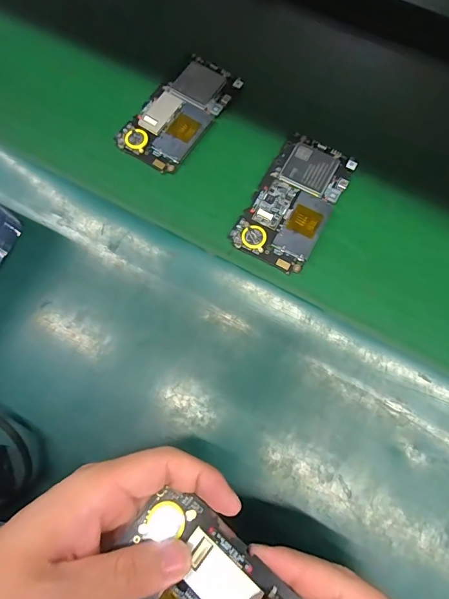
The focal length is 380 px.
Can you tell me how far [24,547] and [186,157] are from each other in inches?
11.87

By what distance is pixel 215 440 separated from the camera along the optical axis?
0.918 feet

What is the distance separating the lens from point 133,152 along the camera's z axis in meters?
0.34

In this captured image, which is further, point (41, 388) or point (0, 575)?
point (41, 388)

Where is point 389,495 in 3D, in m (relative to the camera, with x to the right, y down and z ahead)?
(0.116, 0.137, 0.263)

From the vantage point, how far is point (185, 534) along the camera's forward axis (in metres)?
0.20

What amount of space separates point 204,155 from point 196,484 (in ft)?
0.89

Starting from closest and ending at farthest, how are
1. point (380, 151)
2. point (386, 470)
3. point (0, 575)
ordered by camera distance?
1. point (0, 575)
2. point (386, 470)
3. point (380, 151)

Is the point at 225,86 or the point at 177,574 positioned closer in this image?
the point at 177,574

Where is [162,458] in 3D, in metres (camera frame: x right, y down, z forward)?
(-0.033, 0.086, 0.202)

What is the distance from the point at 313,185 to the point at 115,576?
0.30 meters

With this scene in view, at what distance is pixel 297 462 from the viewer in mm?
271

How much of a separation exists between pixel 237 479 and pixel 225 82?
35.2 cm

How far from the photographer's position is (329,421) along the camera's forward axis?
277mm

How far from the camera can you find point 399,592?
0.25 metres

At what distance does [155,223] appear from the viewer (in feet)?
1.03

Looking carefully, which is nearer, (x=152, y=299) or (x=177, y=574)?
(x=177, y=574)

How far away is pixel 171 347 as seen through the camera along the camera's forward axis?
292 millimetres

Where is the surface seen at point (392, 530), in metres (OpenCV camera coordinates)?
(0.115, 0.158, 0.257)

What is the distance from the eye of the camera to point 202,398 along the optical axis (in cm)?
28.7

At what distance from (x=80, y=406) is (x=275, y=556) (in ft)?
0.56

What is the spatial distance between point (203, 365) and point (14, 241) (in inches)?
7.49

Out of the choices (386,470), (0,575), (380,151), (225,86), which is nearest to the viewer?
(0,575)
